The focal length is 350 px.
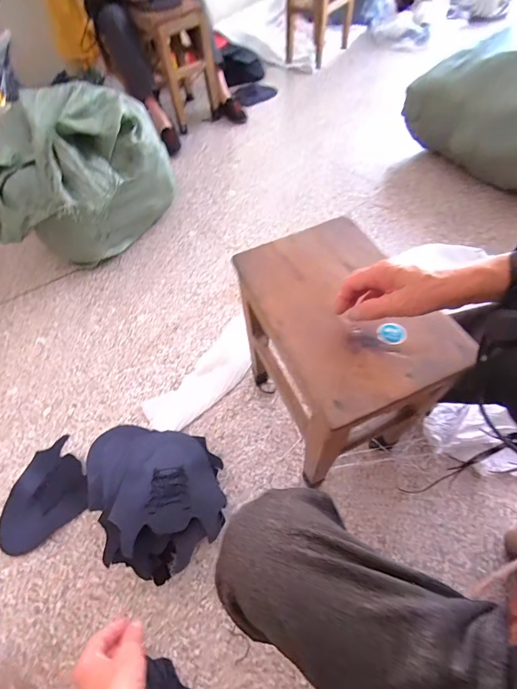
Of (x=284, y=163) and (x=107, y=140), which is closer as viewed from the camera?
(x=107, y=140)

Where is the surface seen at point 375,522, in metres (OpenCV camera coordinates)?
(0.240, 0.366, 0.725)

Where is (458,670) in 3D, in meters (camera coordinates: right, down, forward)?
(0.162, 0.264, 0.289)

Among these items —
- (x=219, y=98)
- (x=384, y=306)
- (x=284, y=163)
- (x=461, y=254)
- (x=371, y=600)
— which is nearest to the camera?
(x=371, y=600)

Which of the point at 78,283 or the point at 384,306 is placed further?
the point at 78,283

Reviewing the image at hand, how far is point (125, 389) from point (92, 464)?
209mm

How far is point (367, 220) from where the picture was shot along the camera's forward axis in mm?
1213

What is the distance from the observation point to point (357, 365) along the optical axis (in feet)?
1.520

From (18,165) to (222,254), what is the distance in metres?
0.636

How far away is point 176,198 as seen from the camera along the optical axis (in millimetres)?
1356

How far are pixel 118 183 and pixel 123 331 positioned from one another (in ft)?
1.440

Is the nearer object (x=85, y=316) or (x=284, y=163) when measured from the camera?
(x=85, y=316)

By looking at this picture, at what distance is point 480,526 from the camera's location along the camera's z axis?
712mm

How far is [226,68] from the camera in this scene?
6.000ft

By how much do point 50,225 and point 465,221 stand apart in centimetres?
129.9

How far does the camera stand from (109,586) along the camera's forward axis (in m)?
0.683

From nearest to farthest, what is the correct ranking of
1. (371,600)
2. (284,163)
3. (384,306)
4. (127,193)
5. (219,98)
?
(371,600)
(384,306)
(127,193)
(284,163)
(219,98)

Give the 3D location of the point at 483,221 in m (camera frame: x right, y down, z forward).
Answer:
(0.730, -0.400, 1.140)

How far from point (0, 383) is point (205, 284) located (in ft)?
2.103

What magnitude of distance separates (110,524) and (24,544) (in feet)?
0.866

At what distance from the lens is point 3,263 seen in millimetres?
1234

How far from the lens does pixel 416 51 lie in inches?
81.76

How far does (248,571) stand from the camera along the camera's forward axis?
30.8 centimetres
